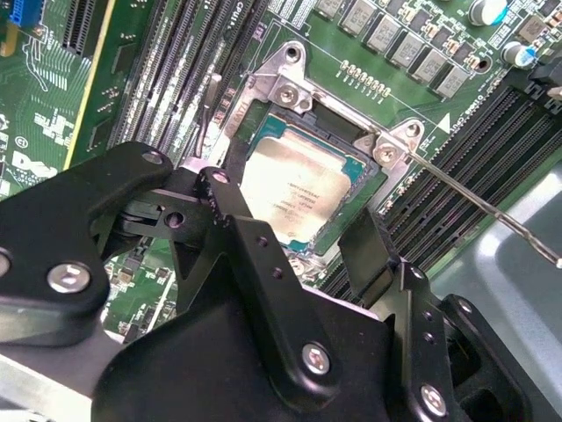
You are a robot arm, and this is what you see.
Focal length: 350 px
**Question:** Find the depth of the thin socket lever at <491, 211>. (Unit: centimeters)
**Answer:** 15.2 centimetres

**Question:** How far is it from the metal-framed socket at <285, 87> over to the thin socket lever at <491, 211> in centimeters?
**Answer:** 10.5 centimetres

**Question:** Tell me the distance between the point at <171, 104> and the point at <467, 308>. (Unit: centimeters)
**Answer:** 12.7 centimetres

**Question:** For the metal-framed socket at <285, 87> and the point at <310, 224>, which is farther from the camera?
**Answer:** the point at <310, 224>

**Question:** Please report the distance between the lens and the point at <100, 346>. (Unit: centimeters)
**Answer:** 5.8 centimetres

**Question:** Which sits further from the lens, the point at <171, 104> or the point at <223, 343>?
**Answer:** the point at <171, 104>

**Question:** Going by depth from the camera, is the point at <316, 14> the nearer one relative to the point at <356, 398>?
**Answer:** nope

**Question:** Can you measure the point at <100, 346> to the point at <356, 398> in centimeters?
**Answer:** 4.8 centimetres

